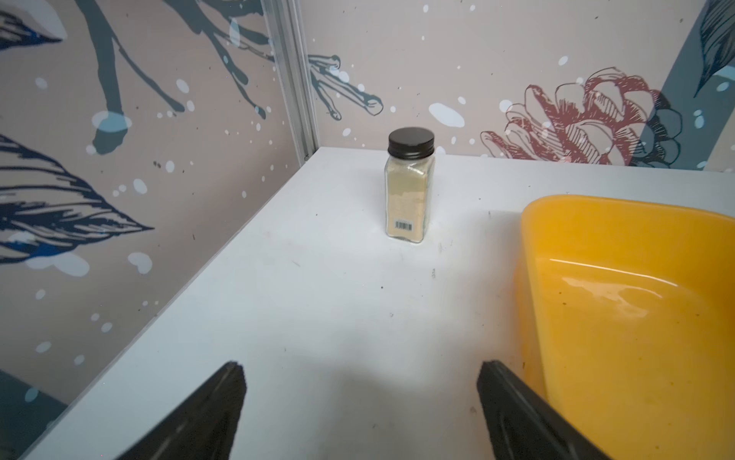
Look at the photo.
> Please find the distance between the spice jar @ (410,186) and the gripper's fingertips. (in cm) Round it. Answer in a sentence.
The distance from the fingertips to the spice jar @ (410,186) is 18 cm.
